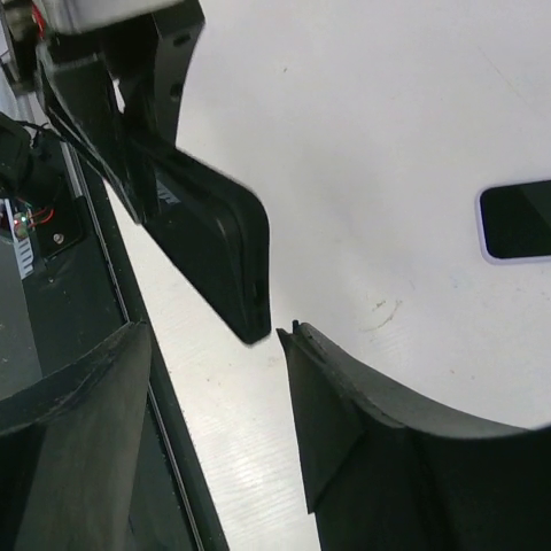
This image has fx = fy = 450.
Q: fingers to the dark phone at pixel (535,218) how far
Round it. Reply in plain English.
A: roughly 15 inches
